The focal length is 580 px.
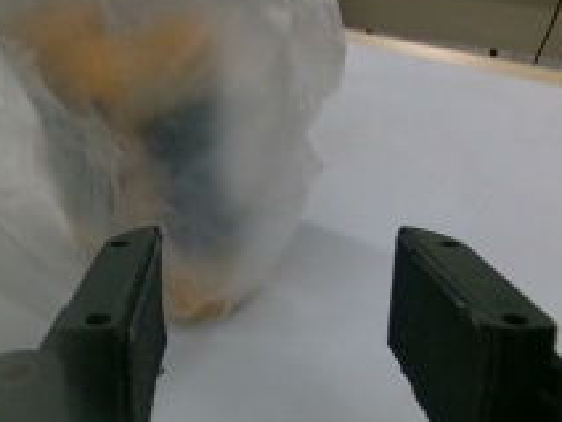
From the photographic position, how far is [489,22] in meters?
1.565

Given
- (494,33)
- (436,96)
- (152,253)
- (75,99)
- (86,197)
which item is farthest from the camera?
(494,33)

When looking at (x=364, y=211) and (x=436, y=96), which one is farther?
(x=436, y=96)

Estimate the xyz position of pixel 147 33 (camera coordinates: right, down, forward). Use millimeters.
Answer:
(-46, -61, 197)

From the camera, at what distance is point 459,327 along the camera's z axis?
7.9 cm

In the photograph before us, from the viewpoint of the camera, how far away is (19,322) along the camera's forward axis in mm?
279

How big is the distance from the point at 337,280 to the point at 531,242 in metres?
0.104

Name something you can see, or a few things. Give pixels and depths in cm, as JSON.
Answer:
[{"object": "bag", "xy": [120, 91], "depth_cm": 20.2}]

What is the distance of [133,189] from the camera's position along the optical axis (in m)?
0.230

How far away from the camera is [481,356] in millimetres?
74

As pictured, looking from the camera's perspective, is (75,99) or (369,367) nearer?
(75,99)

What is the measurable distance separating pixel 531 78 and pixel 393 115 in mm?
151

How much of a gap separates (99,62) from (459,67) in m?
0.359

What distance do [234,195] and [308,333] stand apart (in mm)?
76

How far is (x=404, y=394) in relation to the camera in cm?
24.1

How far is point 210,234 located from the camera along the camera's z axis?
24.7cm

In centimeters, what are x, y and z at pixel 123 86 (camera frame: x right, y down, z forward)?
(-5.6, -4.4, 20.1)

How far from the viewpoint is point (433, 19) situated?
5.425ft
